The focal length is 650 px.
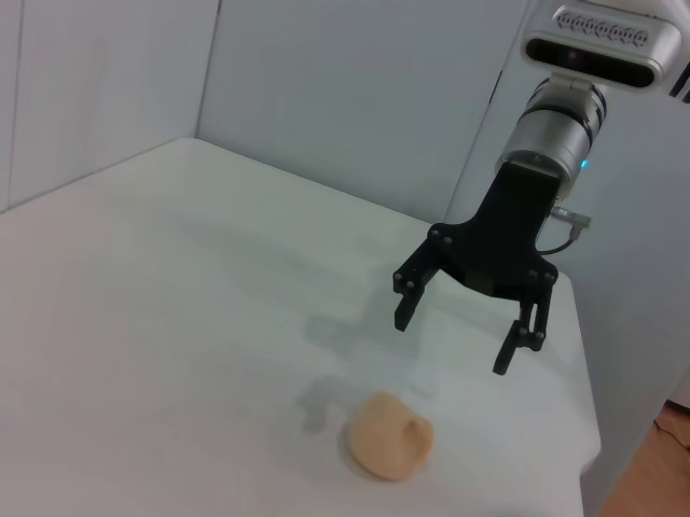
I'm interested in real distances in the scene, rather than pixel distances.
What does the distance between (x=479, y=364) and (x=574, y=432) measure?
0.332 feet

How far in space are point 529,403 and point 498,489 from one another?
0.424 feet

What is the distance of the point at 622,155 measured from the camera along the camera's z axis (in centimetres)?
83.3

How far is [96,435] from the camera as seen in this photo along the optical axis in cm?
42.2

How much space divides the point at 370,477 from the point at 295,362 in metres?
0.127

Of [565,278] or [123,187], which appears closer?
[123,187]

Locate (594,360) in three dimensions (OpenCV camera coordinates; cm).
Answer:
(36.6, 14.2, 94.4)

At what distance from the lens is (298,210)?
83.3 cm

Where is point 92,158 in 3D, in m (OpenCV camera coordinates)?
(-0.277, -0.116, 0.747)

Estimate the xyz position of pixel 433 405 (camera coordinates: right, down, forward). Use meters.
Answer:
(0.080, 0.121, 0.550)

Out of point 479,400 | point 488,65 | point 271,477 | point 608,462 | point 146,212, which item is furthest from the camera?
point 608,462

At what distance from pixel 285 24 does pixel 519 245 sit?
0.585m

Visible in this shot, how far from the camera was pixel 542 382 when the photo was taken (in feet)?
2.076

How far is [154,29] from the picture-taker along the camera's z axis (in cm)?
77.3

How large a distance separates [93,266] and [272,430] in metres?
0.240

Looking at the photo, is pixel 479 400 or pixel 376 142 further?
pixel 376 142

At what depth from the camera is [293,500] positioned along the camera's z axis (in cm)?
42.0

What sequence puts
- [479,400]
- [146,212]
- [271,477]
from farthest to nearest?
[146,212], [479,400], [271,477]

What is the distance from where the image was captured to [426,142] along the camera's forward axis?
35.45 inches

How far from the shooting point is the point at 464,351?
2.108 feet

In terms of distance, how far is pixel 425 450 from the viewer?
464 millimetres

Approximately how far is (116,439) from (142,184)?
0.413 metres

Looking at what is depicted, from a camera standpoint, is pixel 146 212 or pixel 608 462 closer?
pixel 146 212
